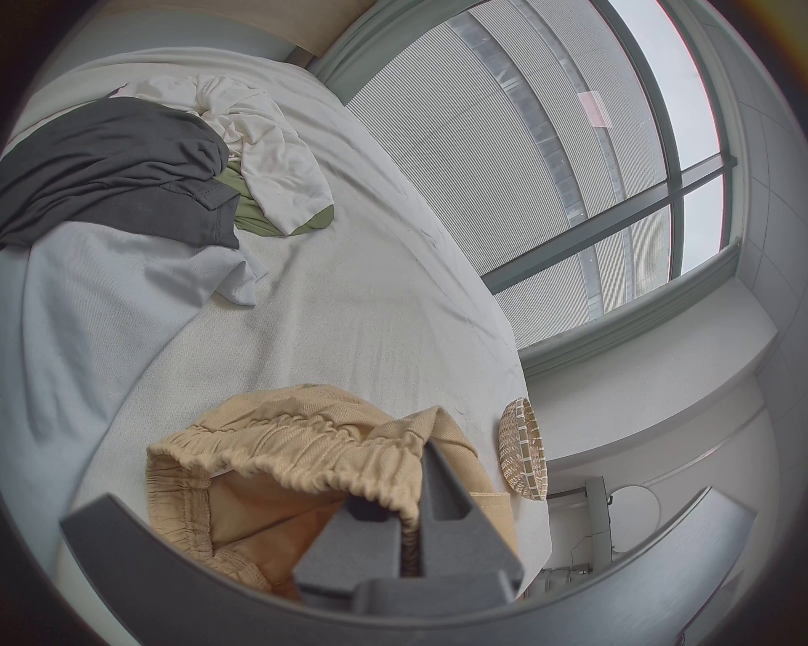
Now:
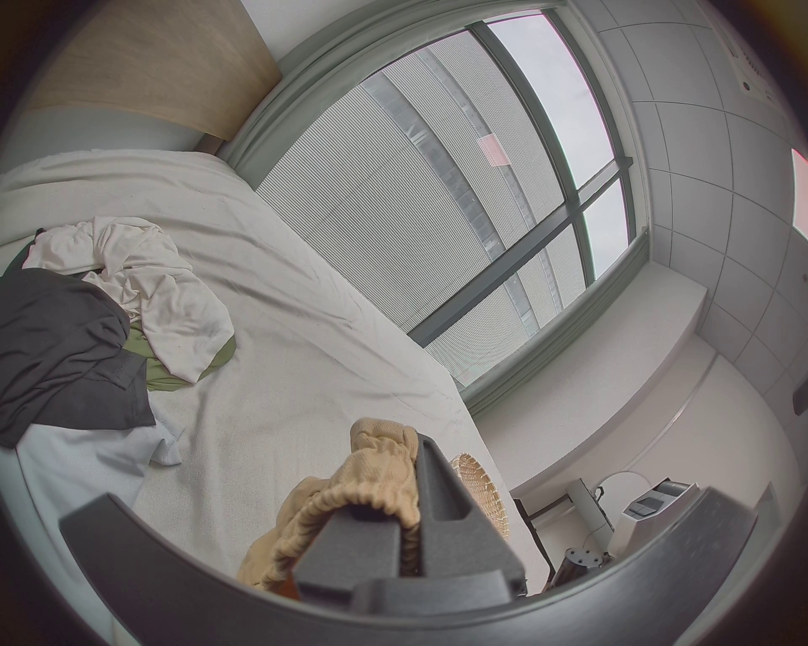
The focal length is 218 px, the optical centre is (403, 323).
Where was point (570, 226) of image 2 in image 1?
[666, 208]
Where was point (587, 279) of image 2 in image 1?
[672, 271]
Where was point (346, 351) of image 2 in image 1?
[430, 264]
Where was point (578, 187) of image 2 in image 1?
[683, 168]
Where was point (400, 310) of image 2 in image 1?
[472, 254]
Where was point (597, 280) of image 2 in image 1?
[680, 277]
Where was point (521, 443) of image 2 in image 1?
[561, 420]
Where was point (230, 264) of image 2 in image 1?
[328, 152]
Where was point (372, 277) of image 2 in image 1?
[455, 210]
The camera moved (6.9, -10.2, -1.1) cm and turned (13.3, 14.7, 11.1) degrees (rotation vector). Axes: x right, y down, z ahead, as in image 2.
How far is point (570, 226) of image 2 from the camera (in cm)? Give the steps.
In image 1: (666, 208)
Lens distortion: too large to triangulate
Depth by eye ≈ 130.9 cm
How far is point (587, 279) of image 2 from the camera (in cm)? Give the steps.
In image 1: (672, 271)
Lens distortion: too large to triangulate
Depth by eye ≈ 159.3 cm
